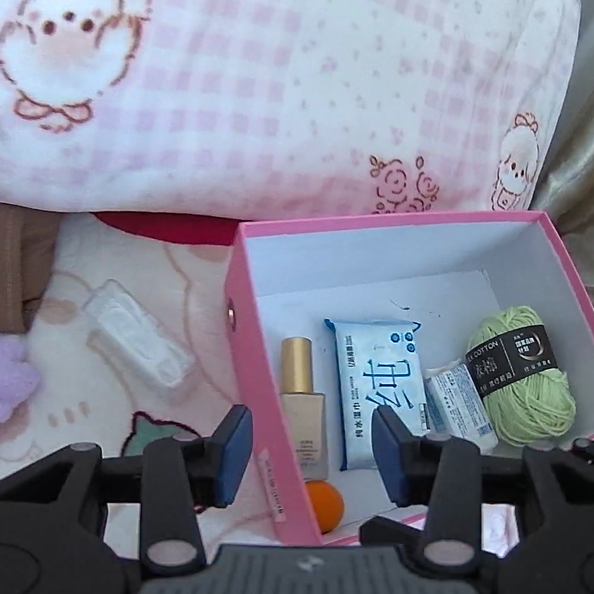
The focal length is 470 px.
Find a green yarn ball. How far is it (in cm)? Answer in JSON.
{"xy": [527, 385], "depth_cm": 35.5}
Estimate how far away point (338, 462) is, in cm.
35.1
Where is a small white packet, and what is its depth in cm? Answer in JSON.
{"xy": [458, 404], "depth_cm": 37.7}
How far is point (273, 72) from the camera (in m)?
0.327
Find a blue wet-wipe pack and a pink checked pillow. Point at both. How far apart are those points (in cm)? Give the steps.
Blue wet-wipe pack: pixel (379, 391), depth ≈ 36.9 cm
Pink checked pillow: pixel (253, 62), depth ≈ 31.5 cm
Gap in the image plane ≈ 26.6 cm
Depth gap = 36.9 - 31.5 = 5.4 cm
Straight-line distance = √(gap in the image plane² + depth gap²) = √(26.6² + 5.4²) = 27.1 cm
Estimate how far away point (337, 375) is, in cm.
38.5
